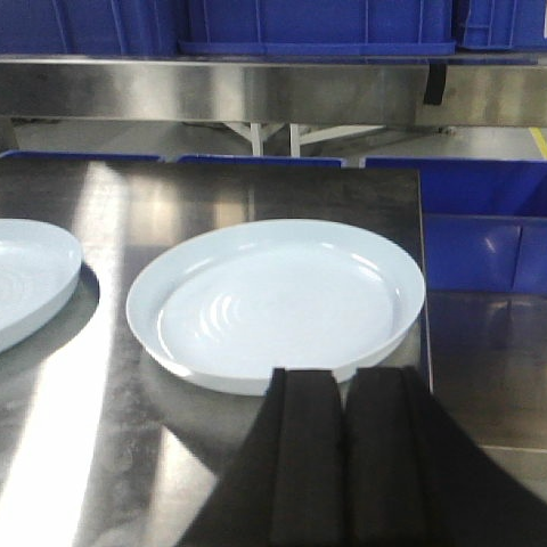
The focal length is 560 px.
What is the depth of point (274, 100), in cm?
57.1
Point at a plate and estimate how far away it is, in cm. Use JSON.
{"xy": [251, 299], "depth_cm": 37.3}
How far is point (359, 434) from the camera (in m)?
0.094
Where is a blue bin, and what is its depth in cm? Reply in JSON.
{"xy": [486, 23], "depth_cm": 69.7}
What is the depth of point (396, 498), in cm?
8.1
